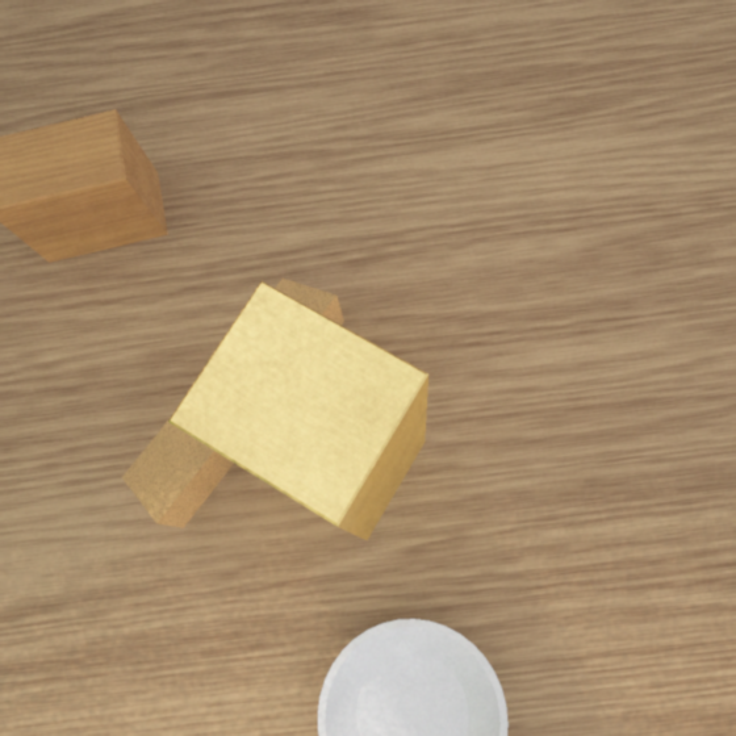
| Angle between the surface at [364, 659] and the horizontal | 43° |
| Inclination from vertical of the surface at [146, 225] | 0° |
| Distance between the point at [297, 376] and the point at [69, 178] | 17.9 cm |
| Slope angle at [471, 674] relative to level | 44° |
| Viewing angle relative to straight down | 15° |
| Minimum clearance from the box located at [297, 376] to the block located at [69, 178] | 11.2 cm |
